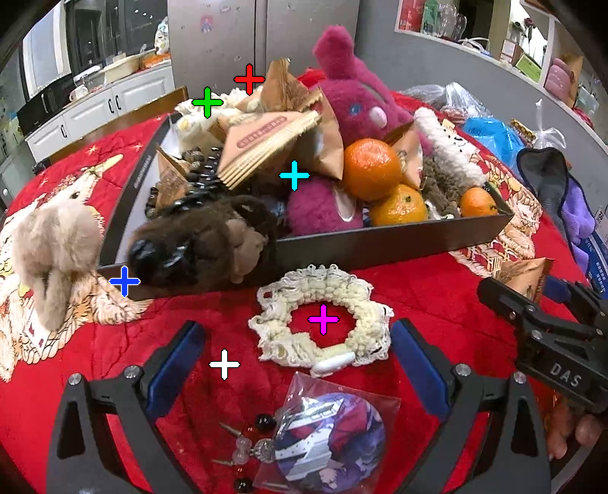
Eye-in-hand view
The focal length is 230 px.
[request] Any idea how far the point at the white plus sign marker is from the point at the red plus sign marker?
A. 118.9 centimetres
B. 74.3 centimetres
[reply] A
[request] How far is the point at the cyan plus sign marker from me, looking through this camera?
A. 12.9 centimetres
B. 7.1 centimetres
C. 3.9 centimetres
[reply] A
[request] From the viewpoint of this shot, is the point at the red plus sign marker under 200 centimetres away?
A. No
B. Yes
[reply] B
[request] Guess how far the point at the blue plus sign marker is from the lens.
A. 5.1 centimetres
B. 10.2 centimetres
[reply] B
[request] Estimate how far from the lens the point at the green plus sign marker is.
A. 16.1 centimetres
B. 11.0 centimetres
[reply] A
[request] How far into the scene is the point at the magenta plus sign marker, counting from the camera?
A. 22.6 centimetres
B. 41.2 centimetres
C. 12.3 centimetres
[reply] C
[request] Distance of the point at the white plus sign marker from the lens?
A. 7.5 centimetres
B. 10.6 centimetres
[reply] B
